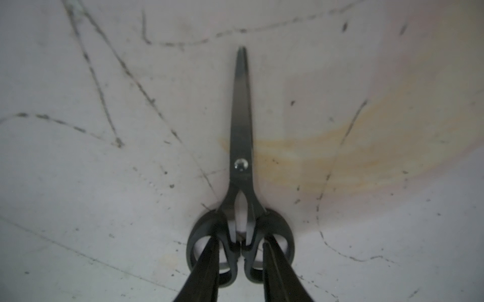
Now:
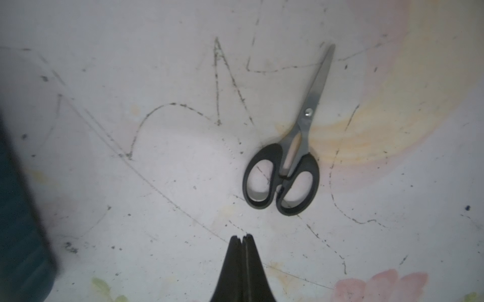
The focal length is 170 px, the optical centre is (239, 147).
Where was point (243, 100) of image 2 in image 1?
[152, 101]
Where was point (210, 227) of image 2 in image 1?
[151, 278]
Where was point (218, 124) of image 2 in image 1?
[120, 146]
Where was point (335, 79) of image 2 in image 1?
[324, 53]
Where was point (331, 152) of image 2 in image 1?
[317, 177]
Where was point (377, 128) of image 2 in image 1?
[396, 137]
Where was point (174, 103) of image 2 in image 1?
[24, 114]
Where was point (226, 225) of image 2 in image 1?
[173, 275]
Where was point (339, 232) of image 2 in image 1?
[331, 272]
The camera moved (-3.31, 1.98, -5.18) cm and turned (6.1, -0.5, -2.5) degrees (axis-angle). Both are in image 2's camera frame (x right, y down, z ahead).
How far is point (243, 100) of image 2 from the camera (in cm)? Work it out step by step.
Same point in image 1: (152, 101)
Lens distortion: small
Corrected for the turn = (152, 101) rotated by (-6.1, 0.5, 2.5) degrees = (158, 117)
Disparity in x = 158 - 243 = -85 px
Pixels from centre = 158 - 239 = -81 px
Depth = (focal length * move right - pixels from centre * move ahead) / disparity = (170 * (-3.31) - (-81) * (-5.18)) / (-85) = (-562.7 - 419.58) / (-85) = -982.28 / (-85) = 11.6 cm
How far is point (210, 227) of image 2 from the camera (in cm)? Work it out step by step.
Same point in image 1: (151, 278)
Lens distortion: small, but non-square pixels can throw off triangulation
Depth ≈ 15.1 cm
